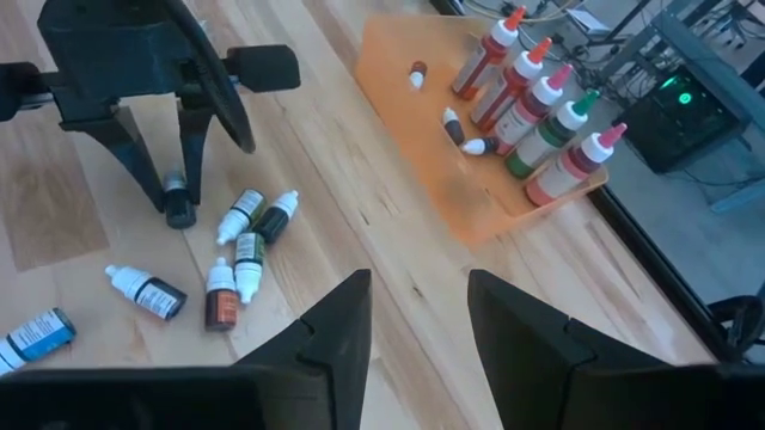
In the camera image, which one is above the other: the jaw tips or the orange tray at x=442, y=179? the orange tray at x=442, y=179
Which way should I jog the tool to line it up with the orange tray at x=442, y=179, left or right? right
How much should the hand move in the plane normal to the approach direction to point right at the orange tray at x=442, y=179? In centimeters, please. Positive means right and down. [4.3, 3.8]
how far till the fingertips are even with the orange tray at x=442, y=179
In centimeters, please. 25.2
